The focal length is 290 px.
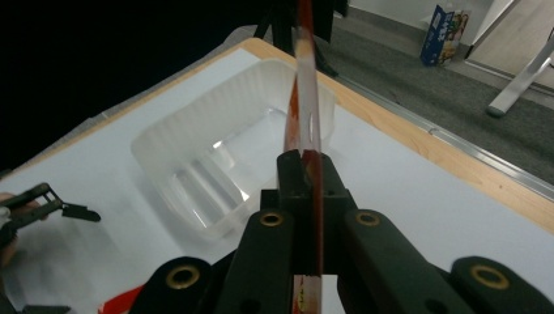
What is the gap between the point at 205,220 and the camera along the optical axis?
0.367m

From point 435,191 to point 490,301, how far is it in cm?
35.7

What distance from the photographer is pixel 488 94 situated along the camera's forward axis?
132.5 cm

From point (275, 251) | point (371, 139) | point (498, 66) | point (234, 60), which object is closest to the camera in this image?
point (275, 251)

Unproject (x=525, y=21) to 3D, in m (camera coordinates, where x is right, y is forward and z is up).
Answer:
(1.428, 1.618, 0.772)

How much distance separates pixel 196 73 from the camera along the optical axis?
558 mm

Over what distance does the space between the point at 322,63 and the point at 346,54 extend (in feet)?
0.698

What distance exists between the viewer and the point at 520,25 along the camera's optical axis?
1.600 m

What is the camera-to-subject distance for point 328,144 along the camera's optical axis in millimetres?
401

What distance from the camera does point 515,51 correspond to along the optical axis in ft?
4.842

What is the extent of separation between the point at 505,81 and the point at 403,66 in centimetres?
47.0

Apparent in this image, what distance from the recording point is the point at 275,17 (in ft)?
4.855

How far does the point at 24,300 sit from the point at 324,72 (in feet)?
4.716

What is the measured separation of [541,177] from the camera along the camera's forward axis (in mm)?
1061

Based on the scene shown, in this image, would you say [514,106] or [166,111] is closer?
[166,111]

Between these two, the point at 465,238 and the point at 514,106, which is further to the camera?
the point at 514,106

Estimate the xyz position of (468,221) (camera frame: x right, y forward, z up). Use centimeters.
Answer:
(22.8, 33.6, -7.8)

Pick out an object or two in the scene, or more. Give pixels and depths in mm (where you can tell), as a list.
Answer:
- red pouch (303, 92)
- white tabletop (404, 190): 368 mm
- clear plastic tub (222, 170)
